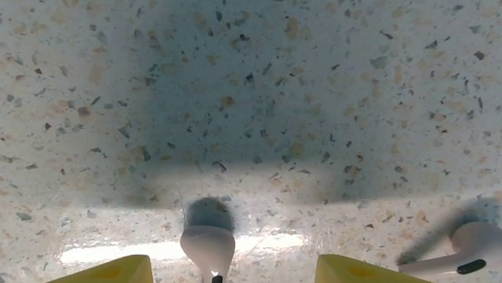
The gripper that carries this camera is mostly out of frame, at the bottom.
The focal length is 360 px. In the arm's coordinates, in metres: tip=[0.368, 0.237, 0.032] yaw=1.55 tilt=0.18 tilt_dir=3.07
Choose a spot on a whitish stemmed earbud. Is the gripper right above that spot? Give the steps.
Whitish stemmed earbud: at (207, 249)
Spot straight below the gripper: (232, 250)
Offset right in the image ≈ -0.007 m
Offset up in the image ≈ 0.001 m
Image right, in the arm's axes = (cos(yaw), sin(yaw)) = (cos(1.55), sin(1.55)) = (0.021, 1.000)
Image up, in the arm's axes = (-sin(yaw), cos(yaw)) = (-1.000, 0.021)
Move = offset right × image right + offset up × image up = -0.007 × (0.021, 1.000) + 0.001 × (-1.000, 0.021) = (-0.001, -0.007) m
Goal = tip + move = (0.368, 0.237) + (-0.001, -0.007) = (0.367, 0.230) m
Length of the move = √((-0.001)² + (-0.007)²) = 0.007 m
Lined up (within 0.02 m)? 0.007 < 0.02, so yes
